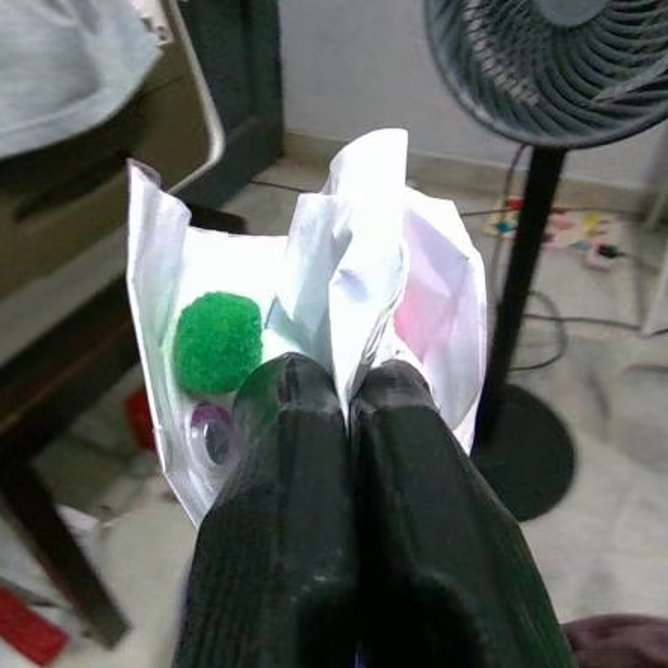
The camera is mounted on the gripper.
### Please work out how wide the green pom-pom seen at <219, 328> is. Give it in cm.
1.7 centimetres

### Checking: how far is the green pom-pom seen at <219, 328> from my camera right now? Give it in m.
0.117 metres

